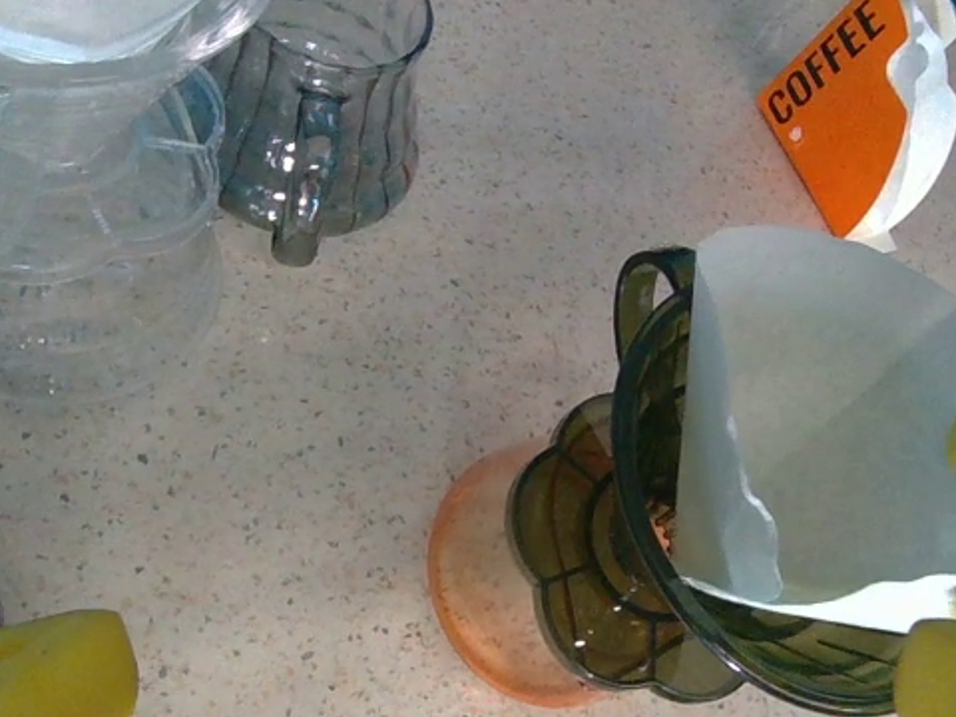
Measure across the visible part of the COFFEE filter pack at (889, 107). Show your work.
Actual size ≈ 10.7 cm
Edges: (816, 38), (945, 160)
Size in pixels = √((945 - 816)² + (160 - 38)²) = 178 px
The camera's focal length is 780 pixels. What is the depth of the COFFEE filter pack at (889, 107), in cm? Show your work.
Distance = focal length × actual size / size in pixels = 780 × 10.7 / 178 = 46.9 cm
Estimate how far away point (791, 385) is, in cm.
20.4
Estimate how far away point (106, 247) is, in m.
0.204
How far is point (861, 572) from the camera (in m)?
0.187
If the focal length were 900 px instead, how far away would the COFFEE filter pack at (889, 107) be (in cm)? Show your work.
Distance = focal length × actual size / size in pixels = 900 × 10.7 / 178 = 54.1 cm
